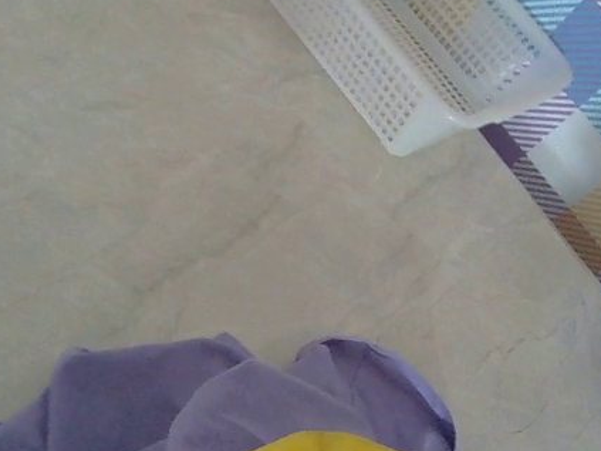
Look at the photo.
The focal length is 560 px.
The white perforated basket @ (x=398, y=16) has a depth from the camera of 715 mm.
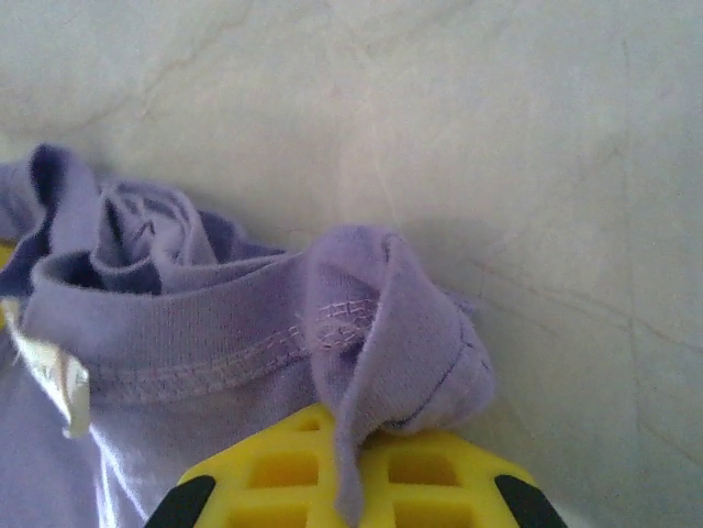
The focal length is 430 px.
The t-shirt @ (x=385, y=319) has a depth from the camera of 70 mm.
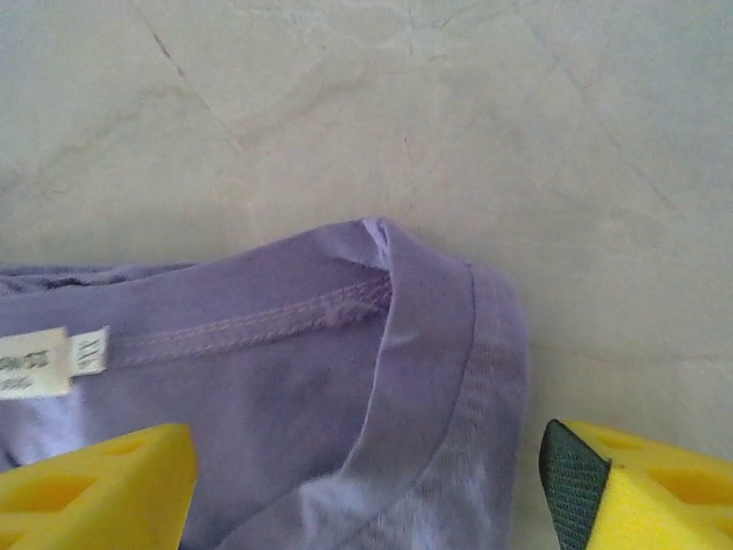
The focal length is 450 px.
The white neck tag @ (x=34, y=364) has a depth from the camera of 113 mm.
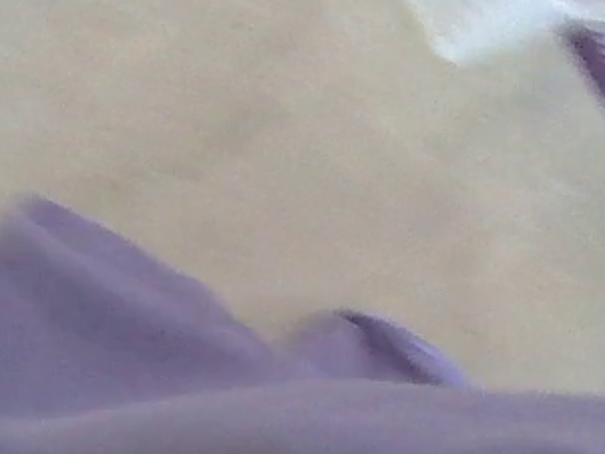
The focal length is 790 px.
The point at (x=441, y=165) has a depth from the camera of 512 mm.
